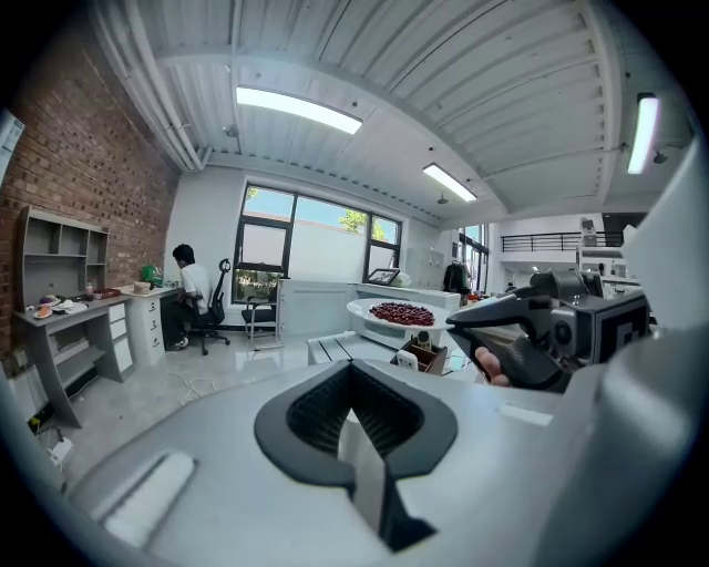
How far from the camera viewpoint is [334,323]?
731mm

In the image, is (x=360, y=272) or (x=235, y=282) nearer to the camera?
(x=235, y=282)

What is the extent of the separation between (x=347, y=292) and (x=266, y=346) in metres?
1.956

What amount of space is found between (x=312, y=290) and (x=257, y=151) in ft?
9.211

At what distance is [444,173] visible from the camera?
1782mm

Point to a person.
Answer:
(189, 296)

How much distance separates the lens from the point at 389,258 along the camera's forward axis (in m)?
4.024

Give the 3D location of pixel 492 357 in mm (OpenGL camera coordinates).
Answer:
(138, -77, -126)

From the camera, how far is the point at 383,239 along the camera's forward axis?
3918 millimetres

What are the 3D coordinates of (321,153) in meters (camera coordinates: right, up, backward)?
(-0.456, 1.923, -2.168)

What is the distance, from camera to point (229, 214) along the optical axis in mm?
2226

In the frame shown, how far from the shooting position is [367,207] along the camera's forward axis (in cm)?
342.4

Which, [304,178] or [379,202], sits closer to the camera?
[304,178]

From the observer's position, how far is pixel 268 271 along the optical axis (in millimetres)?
2862

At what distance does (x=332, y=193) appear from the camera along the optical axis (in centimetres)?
294.7

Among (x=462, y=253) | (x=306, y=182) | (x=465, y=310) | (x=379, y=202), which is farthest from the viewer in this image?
(x=462, y=253)

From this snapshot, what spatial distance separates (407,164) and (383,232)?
1.790m

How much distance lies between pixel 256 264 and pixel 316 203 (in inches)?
64.25
